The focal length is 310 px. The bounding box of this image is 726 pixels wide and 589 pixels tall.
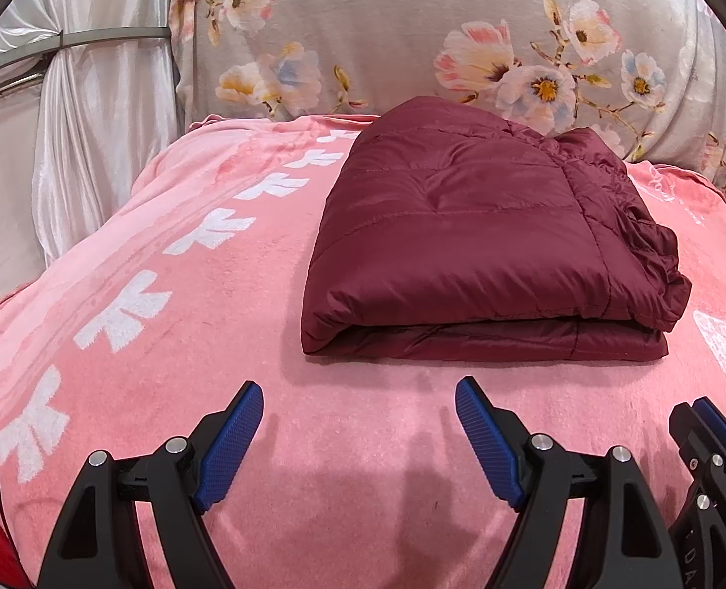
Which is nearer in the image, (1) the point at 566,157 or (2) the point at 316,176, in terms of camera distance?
(1) the point at 566,157

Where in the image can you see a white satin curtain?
(90, 136)

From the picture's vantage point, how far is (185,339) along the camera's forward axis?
0.612 ft

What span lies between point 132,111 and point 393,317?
751mm

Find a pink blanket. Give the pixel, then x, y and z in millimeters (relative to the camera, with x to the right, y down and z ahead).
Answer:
[198,324], at (-119, 22, 198)

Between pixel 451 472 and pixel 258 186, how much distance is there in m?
0.458

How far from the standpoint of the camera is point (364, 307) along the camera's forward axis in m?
0.134

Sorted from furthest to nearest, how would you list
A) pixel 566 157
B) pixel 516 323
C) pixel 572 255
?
pixel 566 157 → pixel 516 323 → pixel 572 255

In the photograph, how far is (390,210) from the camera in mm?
157

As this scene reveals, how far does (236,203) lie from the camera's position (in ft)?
1.284

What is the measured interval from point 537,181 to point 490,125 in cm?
12.6

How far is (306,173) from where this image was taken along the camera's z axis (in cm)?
47.5

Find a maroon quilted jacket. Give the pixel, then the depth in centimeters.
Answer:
[476, 235], 13.4 centimeters

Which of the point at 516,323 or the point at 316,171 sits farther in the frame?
the point at 316,171

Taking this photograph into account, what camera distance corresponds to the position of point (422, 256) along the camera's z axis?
13.2cm

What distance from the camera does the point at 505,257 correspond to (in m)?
0.123

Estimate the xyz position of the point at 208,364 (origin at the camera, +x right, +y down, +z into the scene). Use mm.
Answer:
(-96, 43, 168)

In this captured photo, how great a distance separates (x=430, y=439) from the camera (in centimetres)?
12.6

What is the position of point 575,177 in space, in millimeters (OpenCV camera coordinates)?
(146, -80, 160)

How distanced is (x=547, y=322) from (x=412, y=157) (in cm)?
13.6
